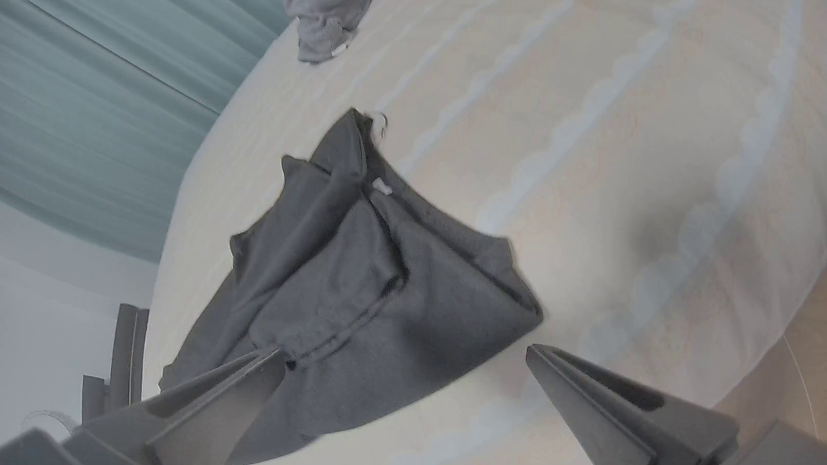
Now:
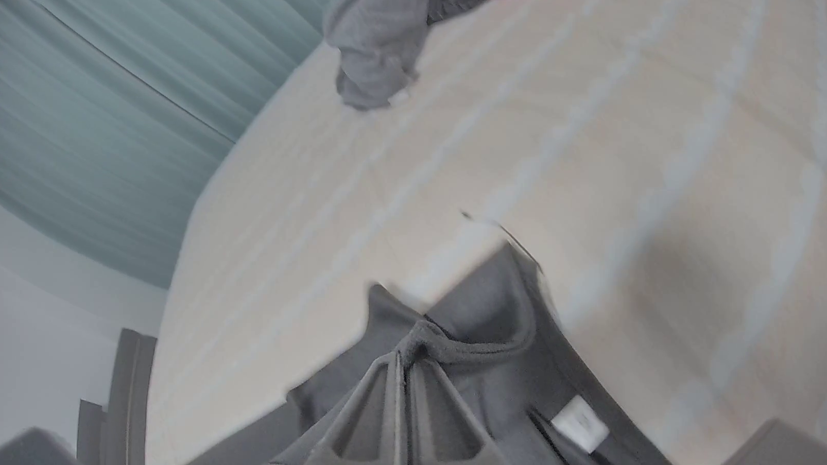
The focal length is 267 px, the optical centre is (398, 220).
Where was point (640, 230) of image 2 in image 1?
[467, 100]
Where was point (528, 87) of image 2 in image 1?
[422, 25]
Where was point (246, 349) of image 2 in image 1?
[218, 264]
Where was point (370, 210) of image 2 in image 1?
[307, 133]
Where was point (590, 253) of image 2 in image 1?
[430, 122]
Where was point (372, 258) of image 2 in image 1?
hidden
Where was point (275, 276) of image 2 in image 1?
[242, 201]
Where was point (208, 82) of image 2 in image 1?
[194, 59]
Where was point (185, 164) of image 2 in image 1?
[175, 139]
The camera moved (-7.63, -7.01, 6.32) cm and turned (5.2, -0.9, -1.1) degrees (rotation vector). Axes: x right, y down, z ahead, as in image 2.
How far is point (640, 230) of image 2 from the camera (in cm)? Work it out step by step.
Match in image 1: (467, 100)
Lens distortion: too large to triangulate
Depth ≈ 11.0 cm
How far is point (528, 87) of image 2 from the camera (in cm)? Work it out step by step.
Match in image 1: (422, 25)
Lens distortion: too large to triangulate
Depth ≈ 19.7 cm
